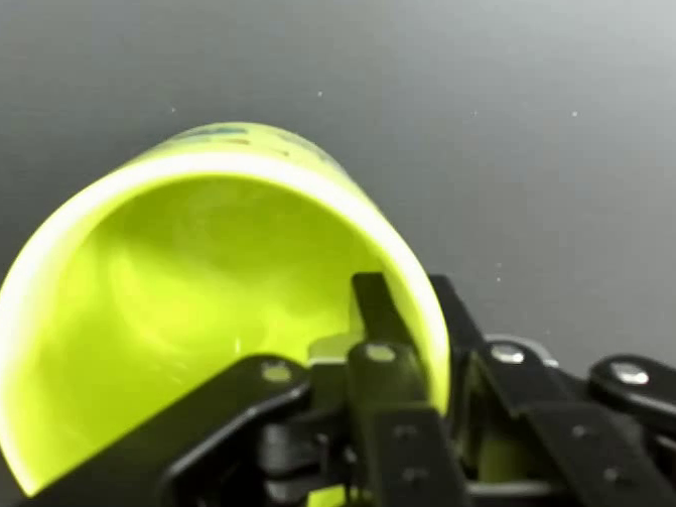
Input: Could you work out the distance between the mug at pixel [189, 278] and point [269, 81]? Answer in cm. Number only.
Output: 7
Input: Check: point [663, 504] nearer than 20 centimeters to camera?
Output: Yes.
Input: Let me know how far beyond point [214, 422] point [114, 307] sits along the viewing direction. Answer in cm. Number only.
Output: 9
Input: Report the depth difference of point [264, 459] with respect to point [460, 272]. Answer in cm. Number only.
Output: -13
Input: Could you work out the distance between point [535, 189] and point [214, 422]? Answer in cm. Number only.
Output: 17
